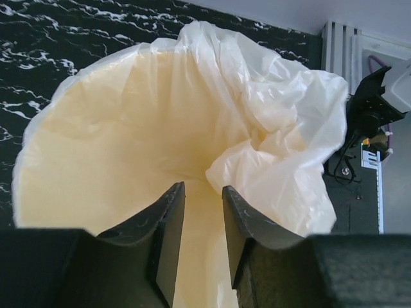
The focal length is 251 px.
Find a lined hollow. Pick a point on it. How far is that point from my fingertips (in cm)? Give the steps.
Where the fingertips would meet: pixel (203, 188), depth ≈ 14.9 cm
Lined hollow: pixel (129, 129), depth ≈ 30.2 cm
Forward = object depth - fingertip depth = 30.2 - 14.9 = 15.3 cm
Right of the fingertips ≈ -9.2 cm
Down from the fingertips ≈ -5.3 cm
Distance = √(forward² + right² + down²) = √(15.3² + (-9.2)² + (-5.3)²) = 18.6 cm
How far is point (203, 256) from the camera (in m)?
0.40
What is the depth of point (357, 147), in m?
0.51
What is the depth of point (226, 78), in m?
0.23
